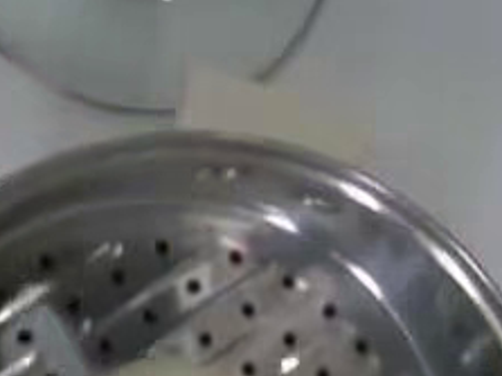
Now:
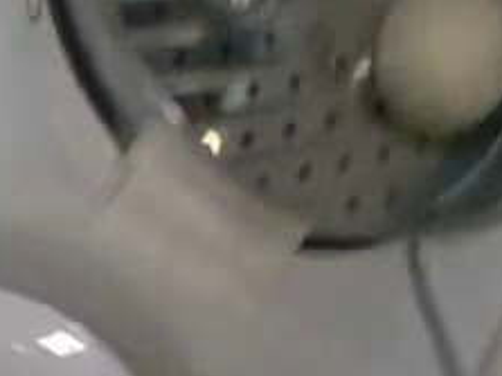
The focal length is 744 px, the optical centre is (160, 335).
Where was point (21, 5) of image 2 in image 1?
out of view
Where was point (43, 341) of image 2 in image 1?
out of view
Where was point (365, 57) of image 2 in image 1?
out of view
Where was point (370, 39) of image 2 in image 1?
out of view
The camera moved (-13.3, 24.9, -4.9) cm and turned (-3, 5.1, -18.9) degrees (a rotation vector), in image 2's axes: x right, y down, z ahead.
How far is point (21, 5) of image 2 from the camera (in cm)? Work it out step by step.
Same point in image 1: out of view, so can't triangulate
Depth ~ 48.6 cm
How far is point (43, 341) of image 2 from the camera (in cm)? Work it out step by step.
Same point in image 1: out of view, so can't triangulate
Depth ~ 47.9 cm
